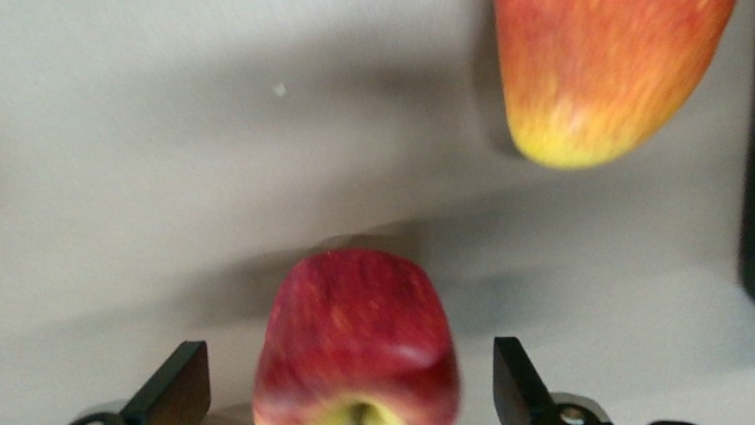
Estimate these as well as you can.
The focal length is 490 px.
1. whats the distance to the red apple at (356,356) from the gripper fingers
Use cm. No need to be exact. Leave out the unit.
3
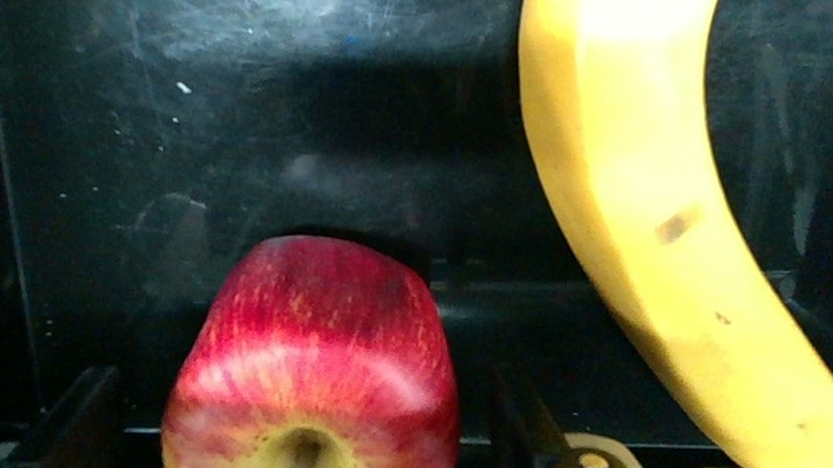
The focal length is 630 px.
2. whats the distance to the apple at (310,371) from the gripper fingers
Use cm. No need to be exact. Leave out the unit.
4
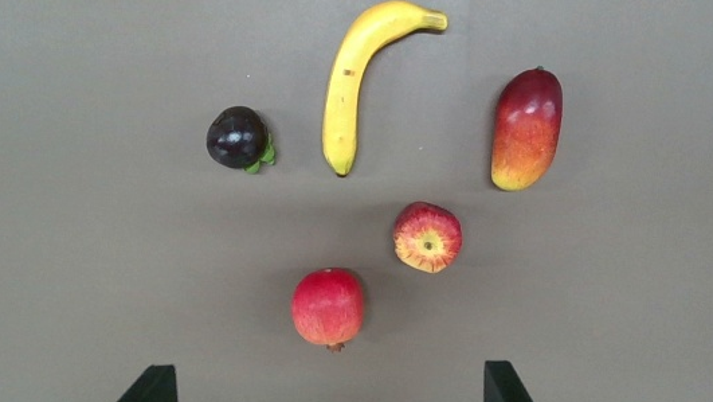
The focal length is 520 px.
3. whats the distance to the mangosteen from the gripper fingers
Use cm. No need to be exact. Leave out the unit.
37
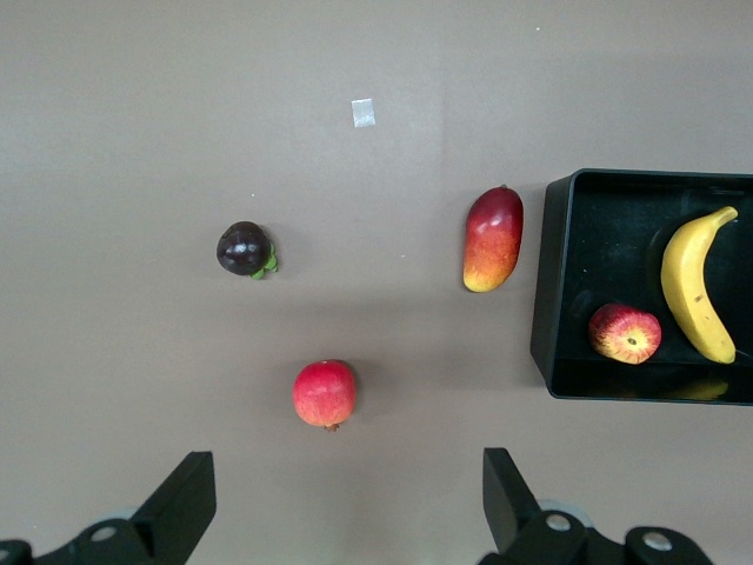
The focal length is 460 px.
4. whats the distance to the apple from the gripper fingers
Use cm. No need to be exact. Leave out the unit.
45
